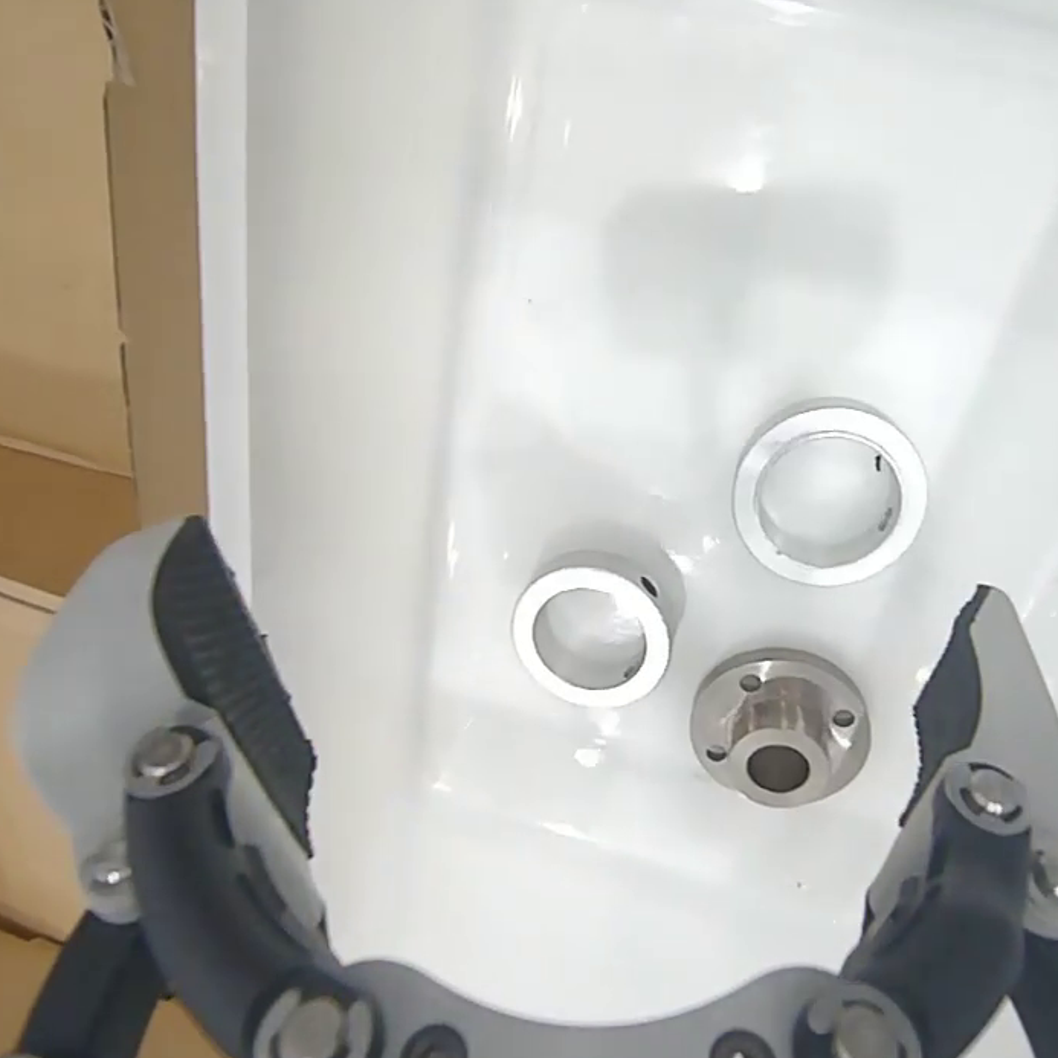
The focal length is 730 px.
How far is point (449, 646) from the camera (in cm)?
25.4
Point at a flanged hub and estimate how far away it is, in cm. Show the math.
Position in the image: (773, 730)
Edge pixels: (690, 728), (869, 728)
Size in pixels = 869 − 690 = 179 px
True size ≈ 5.4 cm
Distance from the camera = focal length × true size ÷ size in pixels = 730 × 5.4 ÷ 179 = 22.0 cm
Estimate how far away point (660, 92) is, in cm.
17.5
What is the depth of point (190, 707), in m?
0.082
